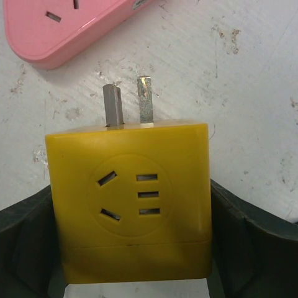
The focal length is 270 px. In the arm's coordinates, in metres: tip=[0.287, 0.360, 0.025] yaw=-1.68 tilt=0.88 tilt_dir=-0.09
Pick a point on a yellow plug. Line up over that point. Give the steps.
Yellow plug: pixel (130, 199)
Going straight down, the gripper lands at: (137, 181)
Error right in the picture: about 0.000 m
Error up in the picture: about 0.000 m
Picture right, in the arm's axes = (cos(yaw), sin(yaw)) = (cos(-1.68), sin(-1.68)) = (-0.109, -0.994)
Picture up, in the arm's axes = (-sin(yaw), cos(yaw)) = (0.994, -0.109)
Move = error right * picture right + error up * picture up = 0.000 * (-0.109, -0.994) + 0.000 * (0.994, -0.109) = (0.000, 0.000) m
Target = tip + move = (0.287, 0.360) + (0.000, 0.000) = (0.287, 0.360) m
Distance to move = sqrt(0.000^2 + 0.000^2) = 0.000 m
Lined up before the move (within 0.02 m)? 0.000 < 0.02, so yes
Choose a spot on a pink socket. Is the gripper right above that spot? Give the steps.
Pink socket: pixel (62, 28)
Going straight down, the gripper lands at: (137, 181)
Error right in the picture: about -0.037 m
Error up in the picture: about 0.078 m
Picture right, in the arm's axes = (cos(yaw), sin(yaw)) = (cos(-1.68), sin(-1.68)) = (-0.109, -0.994)
Picture up, in the arm's axes = (-sin(yaw), cos(yaw)) = (0.994, -0.109)
Move = error right * picture right + error up * picture up = -0.037 * (-0.109, -0.994) + 0.078 * (0.994, -0.109) = (0.082, 0.028) m
Target = tip + move = (0.287, 0.360) + (0.082, 0.028) = (0.369, 0.388) m
Distance to move = sqrt(0.082^2 + 0.028^2) = 0.087 m
Lined up (within 0.02 m)? 0.087 >= 0.02, so no
